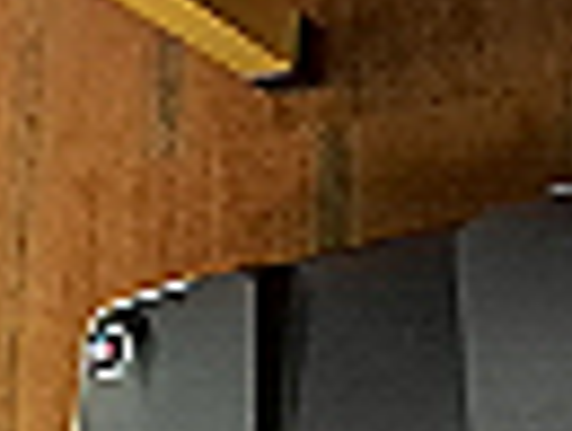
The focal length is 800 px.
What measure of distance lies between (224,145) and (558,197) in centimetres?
62.4

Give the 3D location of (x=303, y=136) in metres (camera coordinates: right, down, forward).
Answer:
(0.023, -0.101, 1.040)

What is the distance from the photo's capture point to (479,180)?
896mm

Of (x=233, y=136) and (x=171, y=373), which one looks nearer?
(x=171, y=373)

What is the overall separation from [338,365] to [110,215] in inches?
26.00

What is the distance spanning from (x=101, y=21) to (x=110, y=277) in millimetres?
422

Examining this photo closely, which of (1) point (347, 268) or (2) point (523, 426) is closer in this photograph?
(2) point (523, 426)

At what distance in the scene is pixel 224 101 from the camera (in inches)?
44.50

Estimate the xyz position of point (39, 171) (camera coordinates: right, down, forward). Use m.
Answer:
(-0.410, -0.072, 1.351)

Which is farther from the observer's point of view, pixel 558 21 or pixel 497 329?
pixel 558 21

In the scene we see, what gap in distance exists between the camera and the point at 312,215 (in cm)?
101.0

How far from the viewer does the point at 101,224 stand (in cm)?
123.8

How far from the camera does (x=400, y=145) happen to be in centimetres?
96.0

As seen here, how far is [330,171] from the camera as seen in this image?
3.303ft

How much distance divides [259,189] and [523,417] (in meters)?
0.595

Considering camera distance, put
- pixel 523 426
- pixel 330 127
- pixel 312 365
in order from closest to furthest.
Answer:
pixel 523 426 → pixel 312 365 → pixel 330 127

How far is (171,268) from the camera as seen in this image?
1131mm

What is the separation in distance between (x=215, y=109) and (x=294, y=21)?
19.5 centimetres

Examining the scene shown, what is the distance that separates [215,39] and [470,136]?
306 mm

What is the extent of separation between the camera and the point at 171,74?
1.203 meters

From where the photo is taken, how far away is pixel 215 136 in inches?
44.48

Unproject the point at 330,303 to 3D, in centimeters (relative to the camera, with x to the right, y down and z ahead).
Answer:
(3.8, 7.7, 69.0)

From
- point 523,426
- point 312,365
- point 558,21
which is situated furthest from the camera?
point 558,21
